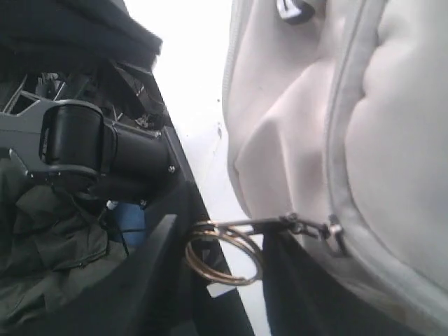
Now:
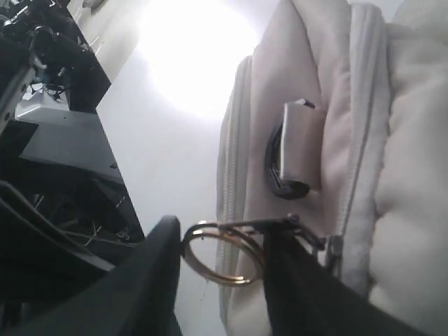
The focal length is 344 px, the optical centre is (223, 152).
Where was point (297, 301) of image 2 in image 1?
on the gripper
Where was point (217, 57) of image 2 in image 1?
out of view
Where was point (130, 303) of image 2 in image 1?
on the gripper
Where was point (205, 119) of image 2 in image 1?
out of view
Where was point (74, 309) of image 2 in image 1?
on the gripper
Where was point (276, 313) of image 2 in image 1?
on the gripper
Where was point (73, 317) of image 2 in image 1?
on the gripper
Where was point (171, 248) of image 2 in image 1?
on the gripper
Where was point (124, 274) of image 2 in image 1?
on the gripper
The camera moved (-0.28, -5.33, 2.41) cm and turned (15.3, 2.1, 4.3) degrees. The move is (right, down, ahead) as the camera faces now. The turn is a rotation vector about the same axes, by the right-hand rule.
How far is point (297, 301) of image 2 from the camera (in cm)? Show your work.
Match in image 1: it moves with the camera, so can't triangulate
Depth: about 7.5 cm
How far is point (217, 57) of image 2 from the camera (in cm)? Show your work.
Match in image 1: out of view, so can't triangulate
Depth: about 52.3 cm
